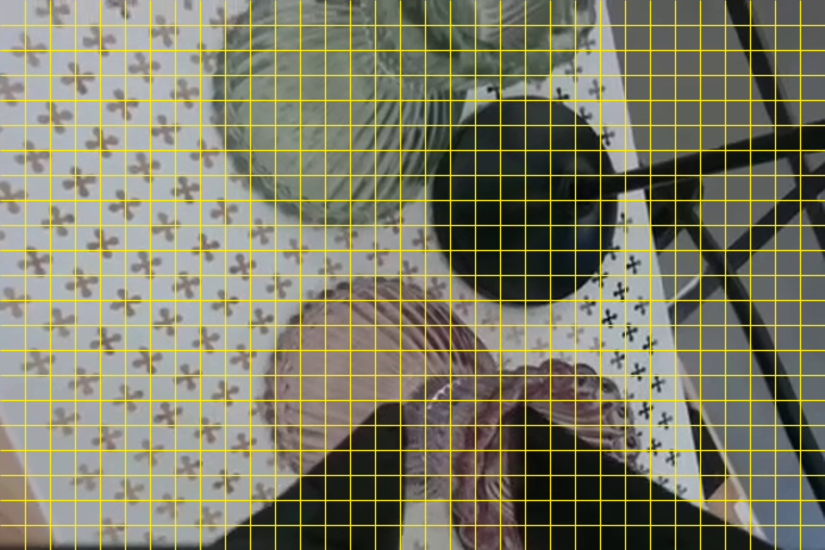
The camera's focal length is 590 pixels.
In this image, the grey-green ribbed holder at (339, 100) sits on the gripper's left.
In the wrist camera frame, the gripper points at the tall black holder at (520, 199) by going up.
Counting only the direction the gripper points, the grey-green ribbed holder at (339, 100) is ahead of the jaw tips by 7.8 cm.
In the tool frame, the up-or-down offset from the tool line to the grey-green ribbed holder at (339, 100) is 5.8 cm up.
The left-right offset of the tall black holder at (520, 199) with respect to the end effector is 2.6 cm right.
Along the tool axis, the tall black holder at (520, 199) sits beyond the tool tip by 8.8 cm.
